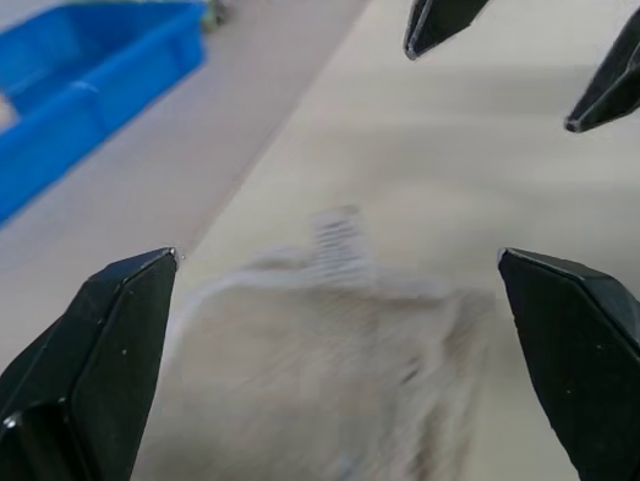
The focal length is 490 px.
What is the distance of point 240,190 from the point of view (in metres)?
0.331

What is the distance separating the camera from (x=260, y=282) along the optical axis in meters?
0.254

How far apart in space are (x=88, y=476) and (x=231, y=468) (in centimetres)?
13.4

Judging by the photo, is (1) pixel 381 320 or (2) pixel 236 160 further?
(2) pixel 236 160

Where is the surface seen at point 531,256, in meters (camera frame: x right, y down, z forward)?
(0.041, 0.003, 0.094)

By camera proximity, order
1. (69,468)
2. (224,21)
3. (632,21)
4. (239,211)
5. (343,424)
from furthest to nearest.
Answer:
(224,21) > (239,211) > (343,424) > (632,21) > (69,468)

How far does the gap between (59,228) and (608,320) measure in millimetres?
346

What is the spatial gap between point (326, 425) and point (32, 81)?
20.91 inches

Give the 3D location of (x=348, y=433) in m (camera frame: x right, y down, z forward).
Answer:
(0.011, 0.077, 0.191)

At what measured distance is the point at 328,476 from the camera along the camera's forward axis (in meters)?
0.178

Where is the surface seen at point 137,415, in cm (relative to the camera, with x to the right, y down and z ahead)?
(-3.0, 2.9, 7.7)

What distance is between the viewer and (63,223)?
0.337m

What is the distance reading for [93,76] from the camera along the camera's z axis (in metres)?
0.369

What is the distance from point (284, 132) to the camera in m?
0.381

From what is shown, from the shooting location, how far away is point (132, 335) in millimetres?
75

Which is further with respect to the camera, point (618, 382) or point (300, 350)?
point (300, 350)

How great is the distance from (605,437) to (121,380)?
0.234ft

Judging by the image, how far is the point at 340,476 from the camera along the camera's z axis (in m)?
0.178

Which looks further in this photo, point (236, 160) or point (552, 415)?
point (236, 160)

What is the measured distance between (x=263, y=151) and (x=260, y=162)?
1.5 centimetres

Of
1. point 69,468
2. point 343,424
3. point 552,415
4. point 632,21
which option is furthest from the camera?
point 343,424

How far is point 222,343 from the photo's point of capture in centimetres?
23.0
